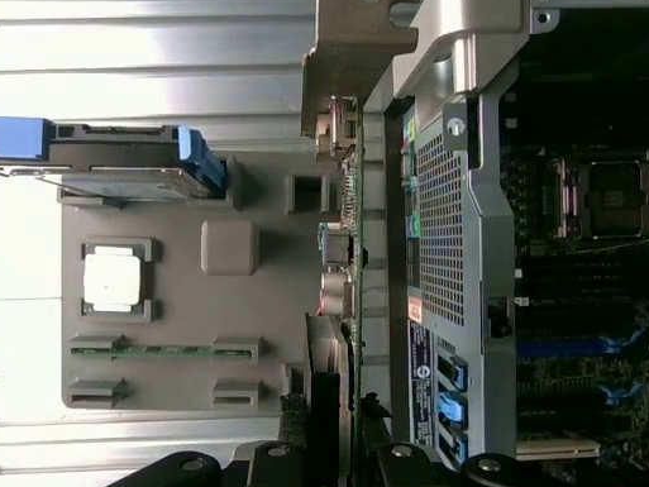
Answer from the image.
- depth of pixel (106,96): 0.399 meters
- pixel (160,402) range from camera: 0.391 meters
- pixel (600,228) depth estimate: 0.399 meters
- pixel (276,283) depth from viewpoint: 0.399 meters
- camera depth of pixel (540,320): 0.397 meters
